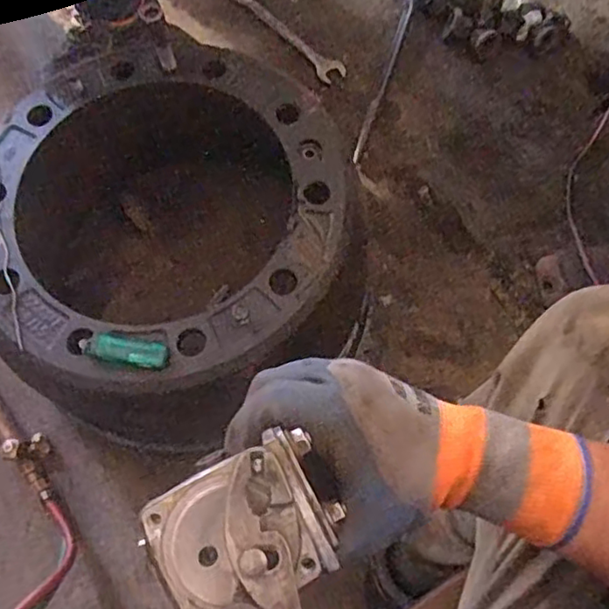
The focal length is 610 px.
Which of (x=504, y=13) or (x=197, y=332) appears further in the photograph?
(x=504, y=13)

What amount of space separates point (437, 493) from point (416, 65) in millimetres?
820

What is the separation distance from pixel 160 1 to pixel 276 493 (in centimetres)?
99.6

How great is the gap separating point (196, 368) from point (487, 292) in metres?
0.466

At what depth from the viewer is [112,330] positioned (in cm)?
56.1

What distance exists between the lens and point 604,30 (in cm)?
101.2

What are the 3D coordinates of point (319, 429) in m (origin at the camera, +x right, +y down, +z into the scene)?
(0.007, 0.060, 0.291)

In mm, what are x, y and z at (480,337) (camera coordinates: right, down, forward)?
(237, 44, 819)

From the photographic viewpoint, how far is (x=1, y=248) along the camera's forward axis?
23.73 inches

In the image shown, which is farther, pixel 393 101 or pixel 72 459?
pixel 393 101

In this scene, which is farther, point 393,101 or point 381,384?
point 393,101

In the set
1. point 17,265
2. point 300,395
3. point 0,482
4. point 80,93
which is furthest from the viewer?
point 0,482

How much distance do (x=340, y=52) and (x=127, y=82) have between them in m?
0.440

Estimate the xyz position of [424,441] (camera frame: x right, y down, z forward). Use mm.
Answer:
(61, 69, 309)

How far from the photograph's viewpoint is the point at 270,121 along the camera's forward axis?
63.8 cm

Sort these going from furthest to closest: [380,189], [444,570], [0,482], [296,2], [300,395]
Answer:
[296,2]
[380,189]
[0,482]
[444,570]
[300,395]

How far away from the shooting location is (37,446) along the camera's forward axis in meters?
0.762

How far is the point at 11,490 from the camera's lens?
0.777 m

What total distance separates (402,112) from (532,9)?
11.41 inches

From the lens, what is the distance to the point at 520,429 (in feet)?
1.086

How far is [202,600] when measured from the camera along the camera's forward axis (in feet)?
0.829

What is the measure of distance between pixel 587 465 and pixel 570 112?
31.27 inches

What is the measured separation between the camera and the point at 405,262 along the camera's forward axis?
2.839 feet
